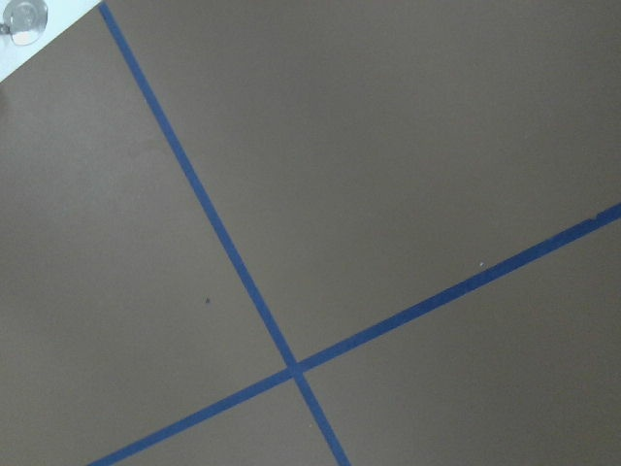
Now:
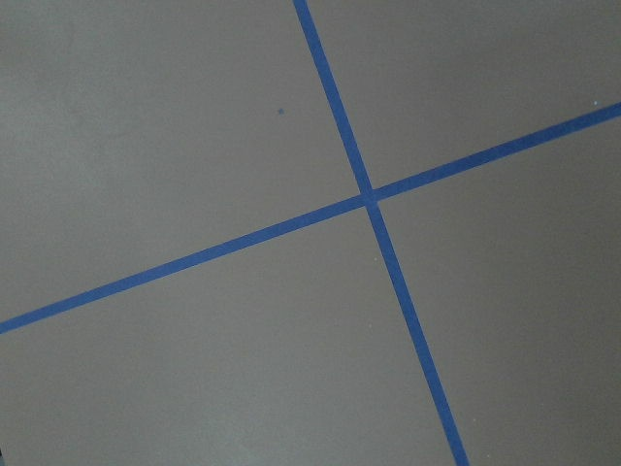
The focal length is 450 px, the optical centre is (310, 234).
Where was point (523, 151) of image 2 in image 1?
[424, 315]
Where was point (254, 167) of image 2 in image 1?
[194, 352]
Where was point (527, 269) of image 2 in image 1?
[448, 424]
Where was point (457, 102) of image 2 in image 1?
[357, 277]
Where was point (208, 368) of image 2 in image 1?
out of view
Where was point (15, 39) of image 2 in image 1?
out of view
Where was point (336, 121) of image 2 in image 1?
[255, 305]
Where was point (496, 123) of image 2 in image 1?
[395, 292]
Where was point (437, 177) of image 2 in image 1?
[351, 346]
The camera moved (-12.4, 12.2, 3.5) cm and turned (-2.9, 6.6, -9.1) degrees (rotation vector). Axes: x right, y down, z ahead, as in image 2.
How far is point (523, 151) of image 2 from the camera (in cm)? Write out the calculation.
Same point in image 1: (424, 315)
Lens distortion: small
Corrected for the turn = (424, 315) rotated by (2.9, -6.6, 9.1) degrees = (358, 303)
Shift in x = 358 - 523 = -165 px
Pixels from centre = 358 - 310 = 48 px
Depth = (focal length * move right - pixels from centre * move ahead) / shift = (450 * (-12.4) - 48 * 3.5) / (-165) = (-5580 - 168) / (-165) = -5748 / (-165) = 34.8 cm
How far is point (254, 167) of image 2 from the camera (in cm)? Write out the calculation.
Same point in image 1: (194, 352)
Lens distortion: small
Corrected for the turn = (194, 352) rotated by (2.9, -6.6, 9.1) degrees = (122, 308)
Shift in y = 308 - 167 = 141 px
Pixels from centre = 308 - 234 = 74 px
Depth = (focal length * move down - pixels from centre * move ahead) / shift = (450 * 12.2 - 74 * 3.5) / 141 = (5490 - 259) / 141 = 5231 / 141 = 37.1 cm
